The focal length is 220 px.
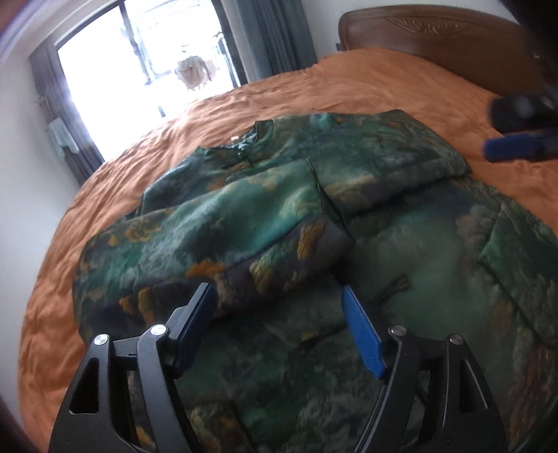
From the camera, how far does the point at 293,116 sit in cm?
36.6

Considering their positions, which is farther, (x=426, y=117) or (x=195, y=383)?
(x=426, y=117)

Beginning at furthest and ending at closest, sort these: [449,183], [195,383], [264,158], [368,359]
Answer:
[264,158] → [449,183] → [195,383] → [368,359]

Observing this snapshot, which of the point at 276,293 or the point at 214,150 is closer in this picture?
the point at 276,293

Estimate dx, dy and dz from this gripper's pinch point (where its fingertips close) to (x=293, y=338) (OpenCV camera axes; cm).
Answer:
(0.9, 2.6, -1.8)

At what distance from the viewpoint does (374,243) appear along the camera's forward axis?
0.475 ft

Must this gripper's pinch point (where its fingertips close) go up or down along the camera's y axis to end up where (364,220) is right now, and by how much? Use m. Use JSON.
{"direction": "up", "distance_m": 0.045}

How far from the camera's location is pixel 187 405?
93 millimetres

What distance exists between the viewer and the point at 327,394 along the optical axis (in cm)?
8.4

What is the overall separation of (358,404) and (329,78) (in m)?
1.077

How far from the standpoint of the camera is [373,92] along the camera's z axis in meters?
0.525

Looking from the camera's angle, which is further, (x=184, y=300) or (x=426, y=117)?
(x=426, y=117)

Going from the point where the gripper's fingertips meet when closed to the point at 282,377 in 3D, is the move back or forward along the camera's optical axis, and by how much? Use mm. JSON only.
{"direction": "back", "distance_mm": 33}

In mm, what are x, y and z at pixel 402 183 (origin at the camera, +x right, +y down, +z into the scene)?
(119, -46, 175)

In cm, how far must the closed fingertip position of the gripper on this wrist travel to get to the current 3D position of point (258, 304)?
1.6

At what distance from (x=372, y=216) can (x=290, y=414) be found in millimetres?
156

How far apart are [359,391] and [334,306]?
5.4 centimetres

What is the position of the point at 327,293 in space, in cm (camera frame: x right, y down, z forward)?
(3.1, 3.7, 12.8)

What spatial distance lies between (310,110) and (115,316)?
545 mm

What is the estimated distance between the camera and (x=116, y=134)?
1.731 metres

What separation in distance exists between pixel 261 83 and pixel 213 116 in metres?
0.627

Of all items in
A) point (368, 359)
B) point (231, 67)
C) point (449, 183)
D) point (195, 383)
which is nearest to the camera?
point (368, 359)

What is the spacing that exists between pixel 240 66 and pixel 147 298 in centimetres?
236.8

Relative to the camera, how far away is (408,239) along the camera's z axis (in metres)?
0.135

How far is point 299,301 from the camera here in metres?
0.129

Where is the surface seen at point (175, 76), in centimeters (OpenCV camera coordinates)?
(-113.5, -174.1, 172.5)

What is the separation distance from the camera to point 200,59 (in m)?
1.720
